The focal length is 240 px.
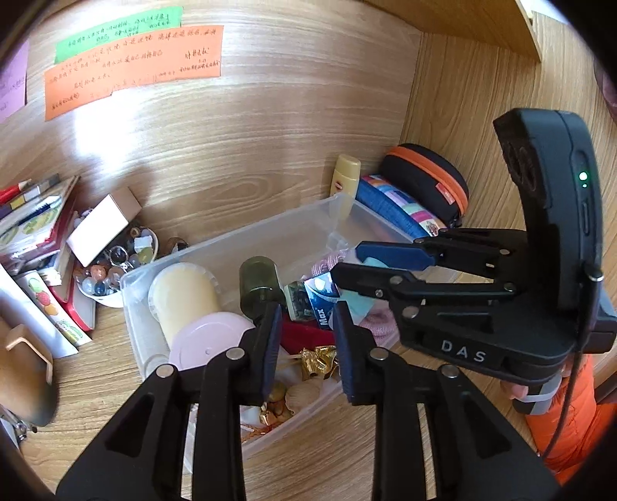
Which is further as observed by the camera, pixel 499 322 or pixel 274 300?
pixel 274 300

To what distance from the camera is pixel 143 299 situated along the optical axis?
0.16 m

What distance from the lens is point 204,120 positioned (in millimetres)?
210

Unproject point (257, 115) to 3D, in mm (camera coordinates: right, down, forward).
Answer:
(-59, -158, 239)

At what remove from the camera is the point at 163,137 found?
0.20 metres

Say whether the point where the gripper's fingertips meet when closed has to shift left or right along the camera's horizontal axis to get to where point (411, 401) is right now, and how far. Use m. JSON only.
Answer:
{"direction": "right", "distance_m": 0.029}

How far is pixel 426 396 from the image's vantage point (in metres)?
0.06

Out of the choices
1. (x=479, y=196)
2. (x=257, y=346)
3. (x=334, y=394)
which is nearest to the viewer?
(x=257, y=346)

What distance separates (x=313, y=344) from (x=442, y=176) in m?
0.27

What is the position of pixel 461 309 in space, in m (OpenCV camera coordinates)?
(0.065, 0.024, 0.086)

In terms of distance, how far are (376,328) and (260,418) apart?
0.12 meters

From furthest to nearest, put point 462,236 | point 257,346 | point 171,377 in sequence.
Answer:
1. point 462,236
2. point 257,346
3. point 171,377

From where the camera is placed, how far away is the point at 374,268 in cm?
13.3

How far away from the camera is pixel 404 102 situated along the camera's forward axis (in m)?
0.32

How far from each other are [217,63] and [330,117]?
0.550 feet

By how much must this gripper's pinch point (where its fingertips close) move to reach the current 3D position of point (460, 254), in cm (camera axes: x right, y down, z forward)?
(9.8, -3.4, 0.4)

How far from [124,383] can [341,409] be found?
0.641ft

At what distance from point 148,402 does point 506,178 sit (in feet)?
1.31

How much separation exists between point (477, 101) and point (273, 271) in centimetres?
35.7

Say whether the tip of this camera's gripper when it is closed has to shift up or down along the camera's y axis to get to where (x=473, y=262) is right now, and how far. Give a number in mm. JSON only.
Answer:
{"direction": "up", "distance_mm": 29}

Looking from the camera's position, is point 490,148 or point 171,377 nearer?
point 171,377

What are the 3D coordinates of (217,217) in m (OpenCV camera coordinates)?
(-0.118, -0.046, 0.292)

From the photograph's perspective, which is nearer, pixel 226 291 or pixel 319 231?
pixel 226 291

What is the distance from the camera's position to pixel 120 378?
147 millimetres

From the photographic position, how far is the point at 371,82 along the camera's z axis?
0.28m

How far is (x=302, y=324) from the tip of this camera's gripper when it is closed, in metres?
0.07

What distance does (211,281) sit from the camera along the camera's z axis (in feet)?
0.62
